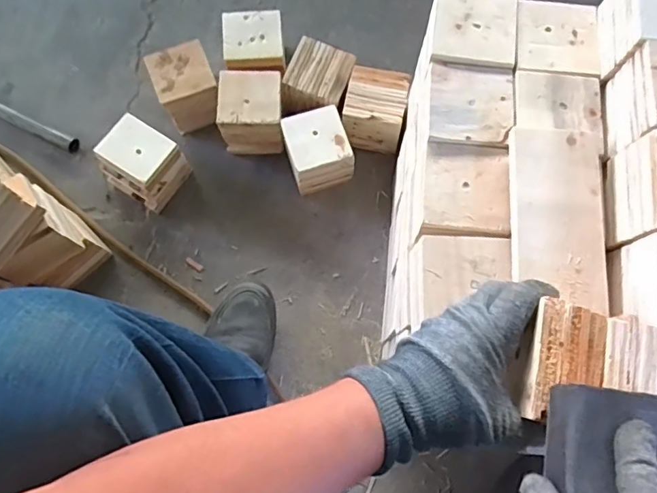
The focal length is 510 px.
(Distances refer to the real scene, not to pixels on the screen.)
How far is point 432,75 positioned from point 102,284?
1.945ft

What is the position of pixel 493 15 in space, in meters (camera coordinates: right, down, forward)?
(0.185, -0.259, 0.564)

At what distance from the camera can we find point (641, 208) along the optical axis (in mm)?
450

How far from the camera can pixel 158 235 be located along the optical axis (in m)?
0.833

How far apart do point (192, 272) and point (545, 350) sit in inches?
22.93

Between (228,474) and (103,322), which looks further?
(103,322)

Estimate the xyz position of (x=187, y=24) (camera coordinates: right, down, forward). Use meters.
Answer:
(-0.257, -0.407, 0.953)

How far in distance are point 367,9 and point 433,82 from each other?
50.0 cm

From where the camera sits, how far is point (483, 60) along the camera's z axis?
0.549 metres

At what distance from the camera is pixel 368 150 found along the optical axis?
33.69 inches

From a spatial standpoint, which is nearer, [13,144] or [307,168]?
[307,168]

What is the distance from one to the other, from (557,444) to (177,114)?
0.724 metres

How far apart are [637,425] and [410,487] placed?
0.475 meters

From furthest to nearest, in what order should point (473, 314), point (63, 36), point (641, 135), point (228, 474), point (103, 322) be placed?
point (63, 36), point (641, 135), point (473, 314), point (103, 322), point (228, 474)

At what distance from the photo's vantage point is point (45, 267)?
2.308 ft

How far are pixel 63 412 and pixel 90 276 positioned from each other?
59.5 cm

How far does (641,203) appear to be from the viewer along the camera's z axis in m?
0.447

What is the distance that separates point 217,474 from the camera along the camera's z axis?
0.273m

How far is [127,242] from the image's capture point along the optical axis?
826 mm

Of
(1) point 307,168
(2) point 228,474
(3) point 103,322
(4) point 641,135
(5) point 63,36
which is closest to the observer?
(2) point 228,474

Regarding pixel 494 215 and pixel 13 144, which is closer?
pixel 494 215

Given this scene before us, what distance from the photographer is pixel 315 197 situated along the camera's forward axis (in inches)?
33.10

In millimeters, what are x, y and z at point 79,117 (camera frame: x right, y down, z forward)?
(-423, -220, 897)
